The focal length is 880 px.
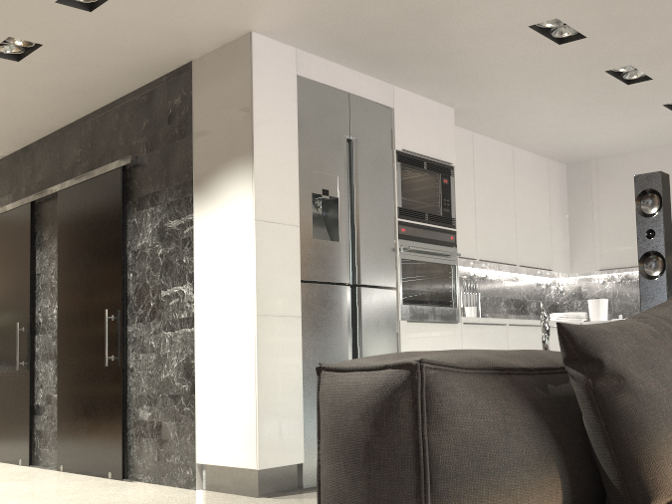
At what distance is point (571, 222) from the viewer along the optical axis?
7.97 metres

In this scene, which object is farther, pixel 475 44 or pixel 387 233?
pixel 387 233

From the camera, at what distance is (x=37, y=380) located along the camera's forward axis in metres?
6.95

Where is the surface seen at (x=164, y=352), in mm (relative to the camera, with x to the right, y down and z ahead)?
(-1019, 606, 5438)

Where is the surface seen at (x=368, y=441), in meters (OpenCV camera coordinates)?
(0.05, 0.29, 1.31)

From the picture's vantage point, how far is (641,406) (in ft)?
4.17

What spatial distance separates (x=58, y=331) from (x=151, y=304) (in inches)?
52.1

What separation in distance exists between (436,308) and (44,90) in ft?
9.48

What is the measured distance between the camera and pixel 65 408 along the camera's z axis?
6.42 metres

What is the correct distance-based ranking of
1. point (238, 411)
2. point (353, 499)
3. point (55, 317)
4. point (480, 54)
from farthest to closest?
point (55, 317) > point (480, 54) > point (238, 411) > point (353, 499)

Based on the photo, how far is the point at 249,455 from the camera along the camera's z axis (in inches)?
184

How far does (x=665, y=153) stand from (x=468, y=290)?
2225 mm

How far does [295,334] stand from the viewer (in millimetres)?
4904

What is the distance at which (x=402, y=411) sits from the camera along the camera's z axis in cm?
129

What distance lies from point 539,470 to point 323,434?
1.16ft

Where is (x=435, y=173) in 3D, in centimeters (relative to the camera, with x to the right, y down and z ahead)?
(69, -54, 607)

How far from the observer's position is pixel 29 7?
15.3 ft

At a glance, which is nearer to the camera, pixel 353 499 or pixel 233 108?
pixel 353 499

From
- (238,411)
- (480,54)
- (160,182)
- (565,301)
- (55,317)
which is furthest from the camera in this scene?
(565,301)

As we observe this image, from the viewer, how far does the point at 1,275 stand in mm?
7535

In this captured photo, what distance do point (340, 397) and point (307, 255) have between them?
3683 millimetres

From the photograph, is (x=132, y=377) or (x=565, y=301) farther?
(x=565, y=301)

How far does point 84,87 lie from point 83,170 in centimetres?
79
